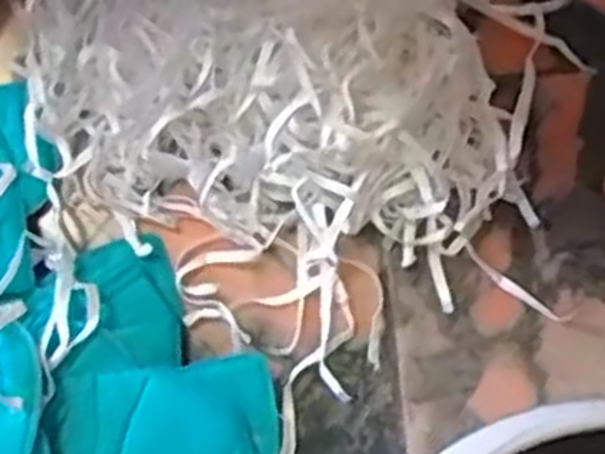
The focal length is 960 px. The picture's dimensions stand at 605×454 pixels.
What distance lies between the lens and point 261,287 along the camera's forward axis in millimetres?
651

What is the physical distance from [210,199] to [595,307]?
0.270 meters

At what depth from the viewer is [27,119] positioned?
0.647 meters

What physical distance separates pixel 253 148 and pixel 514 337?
216mm

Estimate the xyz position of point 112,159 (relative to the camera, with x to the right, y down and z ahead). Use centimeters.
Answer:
(-13.1, -4.6, 65.3)

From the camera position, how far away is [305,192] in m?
0.637

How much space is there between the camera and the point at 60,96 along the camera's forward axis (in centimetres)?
65.9

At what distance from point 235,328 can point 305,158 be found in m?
0.122

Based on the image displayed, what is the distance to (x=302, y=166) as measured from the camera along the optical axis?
2.070ft

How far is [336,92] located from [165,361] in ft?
0.687

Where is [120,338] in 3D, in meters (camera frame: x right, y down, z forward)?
(-0.117, 0.072, 0.617)

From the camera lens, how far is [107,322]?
61.6cm

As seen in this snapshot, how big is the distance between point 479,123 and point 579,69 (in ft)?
0.290

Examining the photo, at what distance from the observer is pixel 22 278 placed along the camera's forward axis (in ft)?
2.071

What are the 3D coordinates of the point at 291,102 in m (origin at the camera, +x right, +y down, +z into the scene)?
(-0.008, -0.082, 0.630)

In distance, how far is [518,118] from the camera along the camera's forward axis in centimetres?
65.8

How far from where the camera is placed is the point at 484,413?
2.091 feet

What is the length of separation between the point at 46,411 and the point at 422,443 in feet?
0.795
